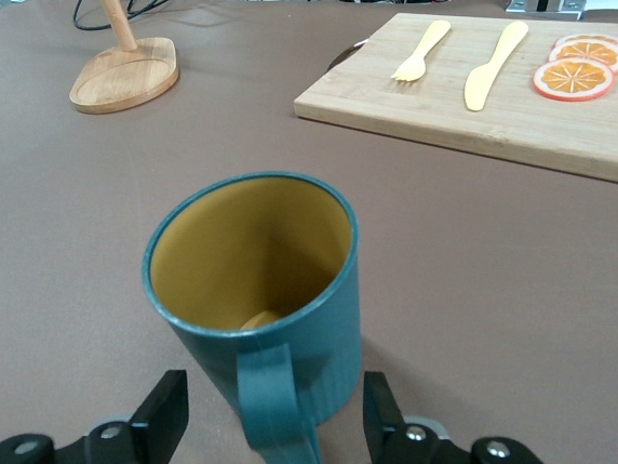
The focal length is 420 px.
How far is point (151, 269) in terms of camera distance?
15.5 centimetres

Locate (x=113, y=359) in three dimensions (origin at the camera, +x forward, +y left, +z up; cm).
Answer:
(24.1, 11.5, -7.5)

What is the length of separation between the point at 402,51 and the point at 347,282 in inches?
15.11

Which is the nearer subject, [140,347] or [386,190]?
[140,347]

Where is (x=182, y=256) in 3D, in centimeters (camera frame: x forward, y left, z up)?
(17.8, 5.4, -1.1)

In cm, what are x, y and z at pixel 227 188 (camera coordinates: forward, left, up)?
(18.4, 3.6, 1.9)

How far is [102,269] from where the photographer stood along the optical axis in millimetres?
297

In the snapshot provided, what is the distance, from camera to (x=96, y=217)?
0.344m

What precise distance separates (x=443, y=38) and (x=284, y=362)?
44.3 centimetres

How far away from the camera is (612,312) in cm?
22.0

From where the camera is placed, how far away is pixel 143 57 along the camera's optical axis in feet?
1.891

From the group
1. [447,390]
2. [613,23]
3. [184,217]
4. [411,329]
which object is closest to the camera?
[184,217]

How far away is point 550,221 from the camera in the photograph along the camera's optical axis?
0.272 metres

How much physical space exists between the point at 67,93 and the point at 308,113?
1.189 feet

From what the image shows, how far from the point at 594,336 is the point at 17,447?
0.801 ft

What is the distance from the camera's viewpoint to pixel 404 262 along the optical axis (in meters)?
0.264

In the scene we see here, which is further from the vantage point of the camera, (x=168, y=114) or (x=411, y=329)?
(x=168, y=114)

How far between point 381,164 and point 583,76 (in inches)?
7.26

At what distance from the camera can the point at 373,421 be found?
0.131m

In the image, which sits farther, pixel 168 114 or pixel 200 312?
pixel 168 114

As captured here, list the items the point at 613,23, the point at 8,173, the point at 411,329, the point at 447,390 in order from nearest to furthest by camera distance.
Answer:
the point at 447,390 → the point at 411,329 → the point at 8,173 → the point at 613,23

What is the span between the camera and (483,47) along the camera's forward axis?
432 mm

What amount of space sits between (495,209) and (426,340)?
0.383ft
